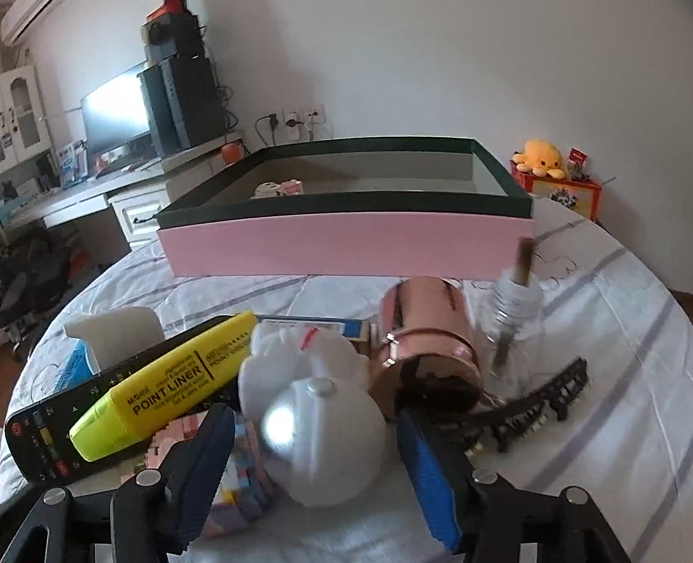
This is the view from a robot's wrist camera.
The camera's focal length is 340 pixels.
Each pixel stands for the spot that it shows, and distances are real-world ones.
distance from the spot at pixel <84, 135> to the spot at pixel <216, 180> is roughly 1956mm
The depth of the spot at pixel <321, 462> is 87mm.
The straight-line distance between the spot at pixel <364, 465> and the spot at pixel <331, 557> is 36mm.
